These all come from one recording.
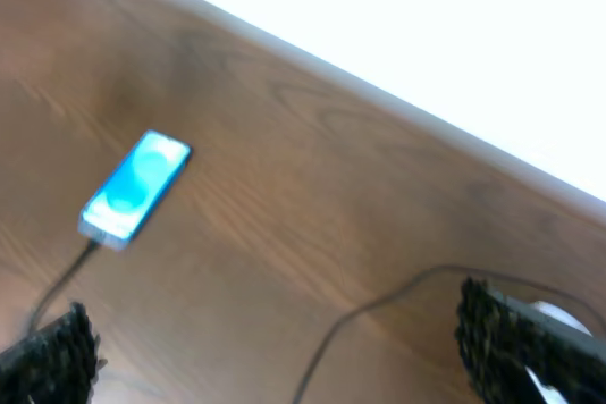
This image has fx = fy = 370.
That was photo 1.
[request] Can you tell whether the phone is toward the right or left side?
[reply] left
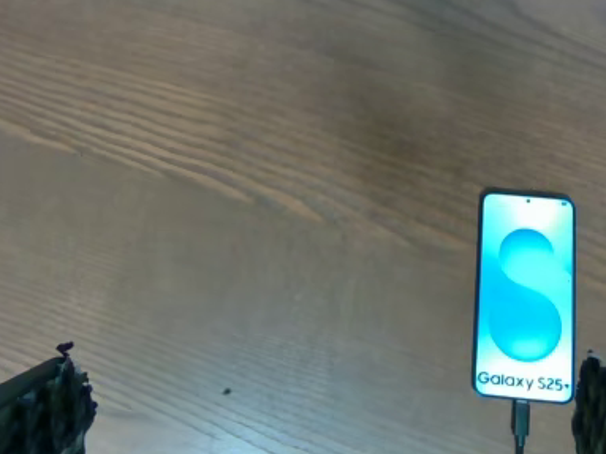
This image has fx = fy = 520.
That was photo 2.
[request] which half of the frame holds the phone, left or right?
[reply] right
